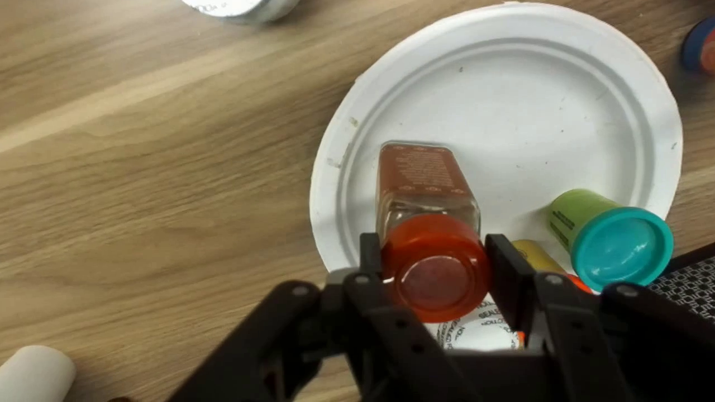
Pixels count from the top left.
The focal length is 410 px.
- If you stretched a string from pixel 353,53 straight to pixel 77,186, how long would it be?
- The distance is about 0.186m.
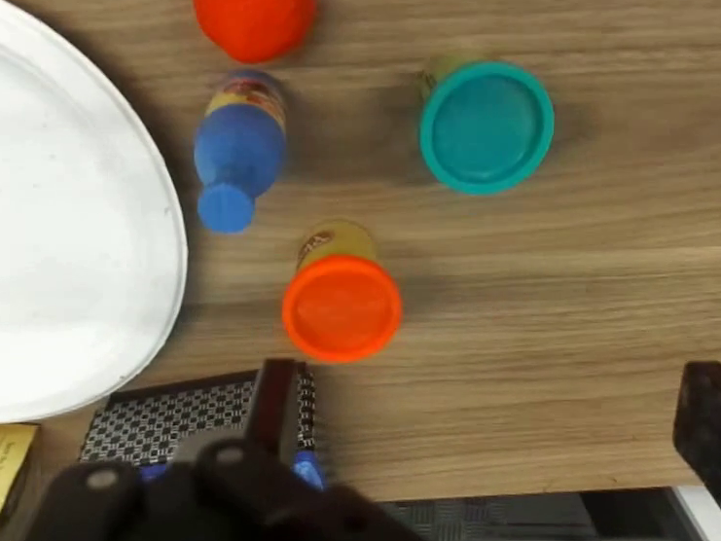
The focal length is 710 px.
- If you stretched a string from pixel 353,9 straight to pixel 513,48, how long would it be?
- The distance is about 0.070m.
